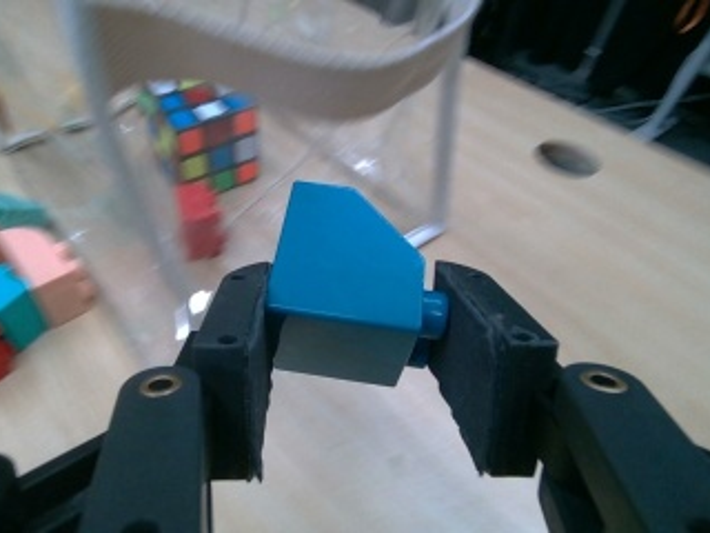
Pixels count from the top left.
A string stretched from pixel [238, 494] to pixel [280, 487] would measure two centimetres.
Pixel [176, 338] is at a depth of twenty-four centimetres.
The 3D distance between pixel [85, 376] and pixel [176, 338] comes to four centimetres.
